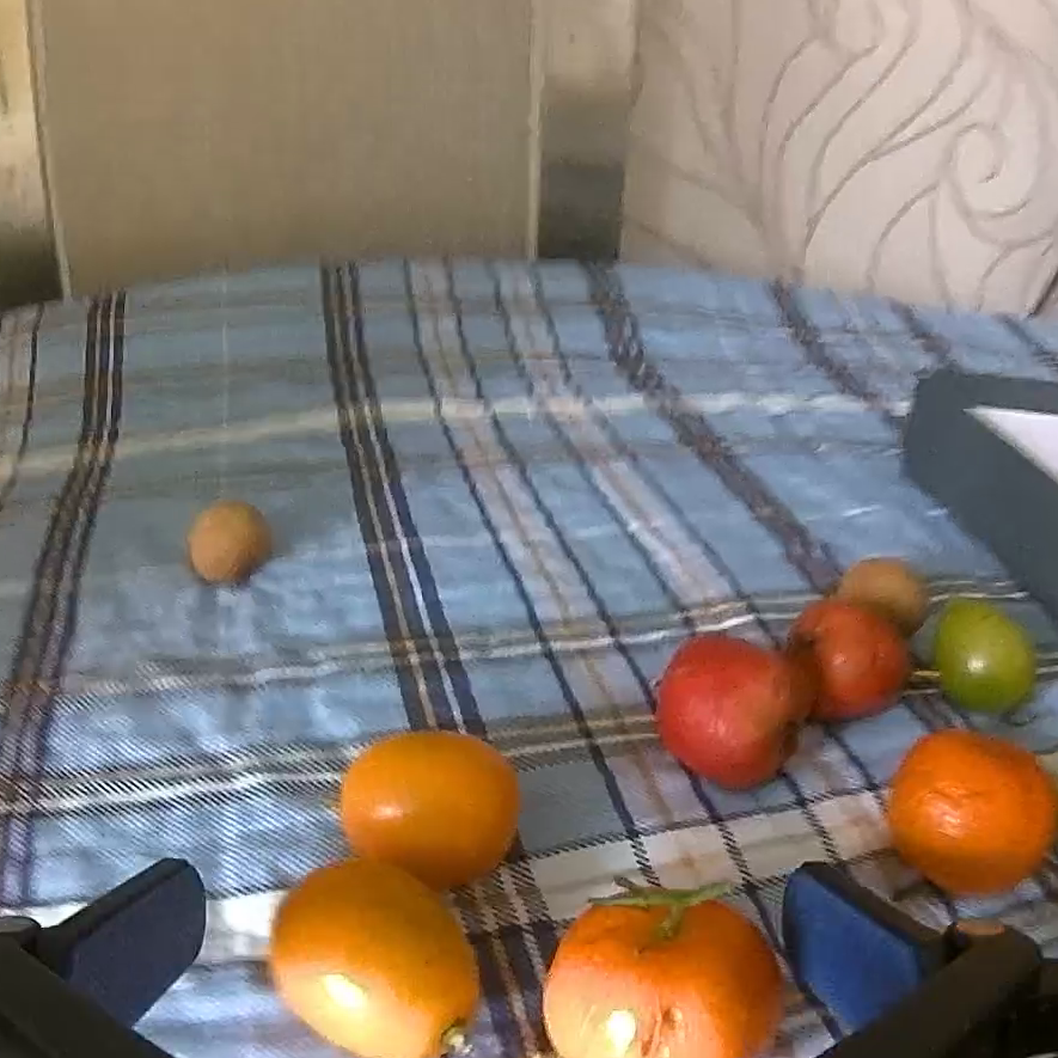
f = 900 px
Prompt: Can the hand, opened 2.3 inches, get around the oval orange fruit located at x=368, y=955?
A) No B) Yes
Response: B

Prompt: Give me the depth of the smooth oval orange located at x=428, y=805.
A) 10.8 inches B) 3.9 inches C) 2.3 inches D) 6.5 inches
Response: D

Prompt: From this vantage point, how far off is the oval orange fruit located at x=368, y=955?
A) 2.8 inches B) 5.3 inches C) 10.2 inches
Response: B

